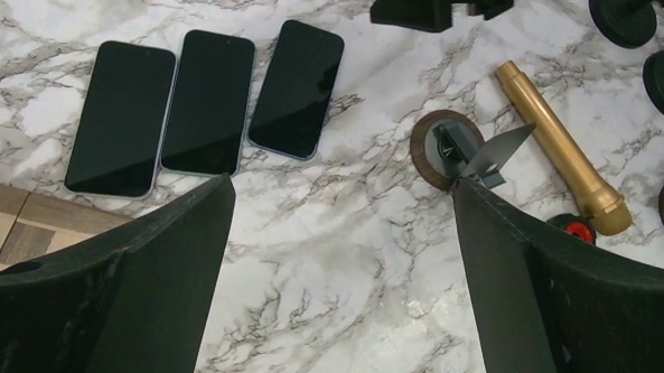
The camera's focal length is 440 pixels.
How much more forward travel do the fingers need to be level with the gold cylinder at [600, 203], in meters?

0.172

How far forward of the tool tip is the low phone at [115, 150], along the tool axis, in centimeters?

15.6

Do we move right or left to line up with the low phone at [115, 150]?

left

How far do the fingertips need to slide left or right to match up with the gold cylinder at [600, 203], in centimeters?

right 27.6

